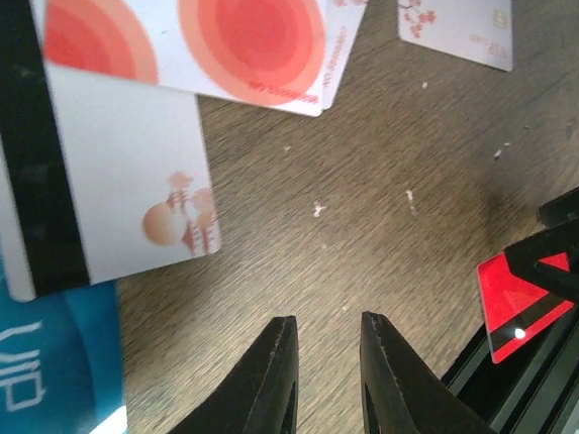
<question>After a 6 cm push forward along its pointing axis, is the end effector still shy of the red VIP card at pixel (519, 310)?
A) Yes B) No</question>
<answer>A</answer>
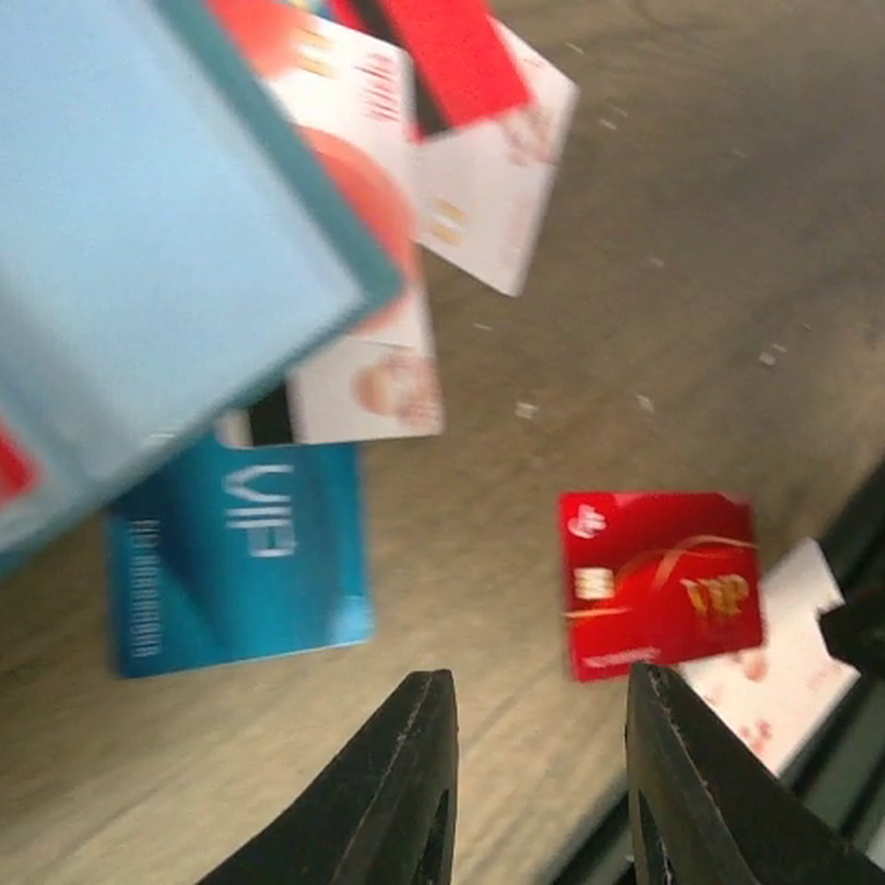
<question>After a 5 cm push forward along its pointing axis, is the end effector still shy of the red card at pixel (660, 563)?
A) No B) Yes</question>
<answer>B</answer>
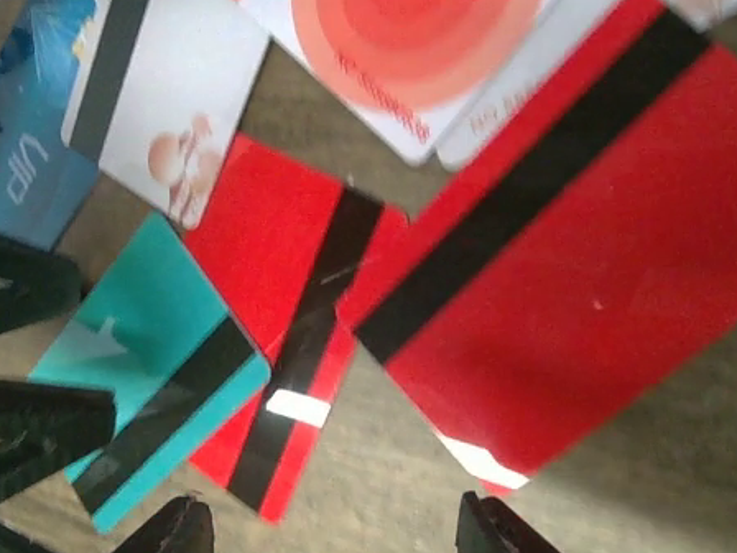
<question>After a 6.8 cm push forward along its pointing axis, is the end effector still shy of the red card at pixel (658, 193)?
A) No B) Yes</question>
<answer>A</answer>
